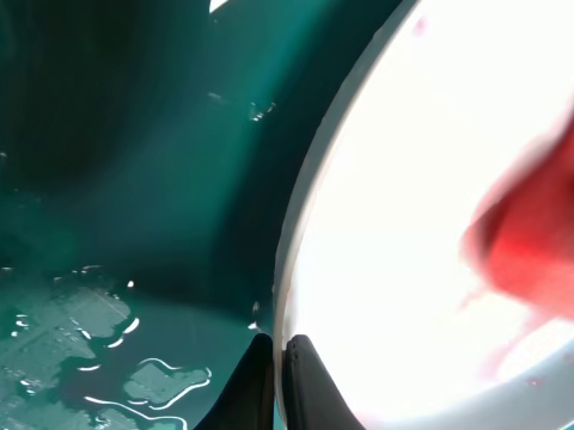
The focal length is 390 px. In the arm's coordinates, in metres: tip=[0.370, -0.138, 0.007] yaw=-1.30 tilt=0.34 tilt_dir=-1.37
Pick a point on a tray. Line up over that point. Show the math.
Tray: at (113, 143)
Going straight down, the gripper lands at: (265, 326)
Error right in the picture ≈ -0.029 m
Error up in the picture ≈ 0.053 m
Picture right, in the arm's axes = (cos(yaw), sin(yaw)) = (cos(-1.30), sin(-1.30)) = (0.267, -0.964)
Picture up, in the arm's axes = (-sin(yaw), cos(yaw)) = (0.964, 0.267)
Move = error right × picture right + error up × picture up = -0.029 × (0.267, -0.964) + 0.053 × (0.964, 0.267) = (0.043, 0.042) m
Goal = tip + move = (0.370, -0.138) + (0.043, 0.042) = (0.413, -0.096) m
Length of the move = √(0.043² + 0.042²) = 0.060 m
Lined up before moving (within 0.02 m)? 0.060 ≥ 0.02, so no
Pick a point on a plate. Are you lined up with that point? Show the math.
Plate: at (410, 179)
Going straight down, the gripper lands at: (265, 326)
Error right in the picture ≈ 0.036 m
Error up in the picture ≈ 0.039 m
Picture right, in the arm's axes = (cos(yaw), sin(yaw)) = (cos(-1.30), sin(-1.30)) = (0.267, -0.964)
Picture up, in the arm's axes = (-sin(yaw), cos(yaw)) = (0.964, 0.267)
Move = error right × picture right + error up × picture up = 0.036 × (0.267, -0.964) + 0.039 × (0.964, 0.267) = (0.047, -0.024) m
Goal = tip + move = (0.370, -0.138) + (0.047, -0.024) = (0.417, -0.162) m
Length of the move = √(0.047² + (-0.024)²) = 0.053 m
Lined up (within 0.02 m)? 0.053 ≥ 0.02, so no
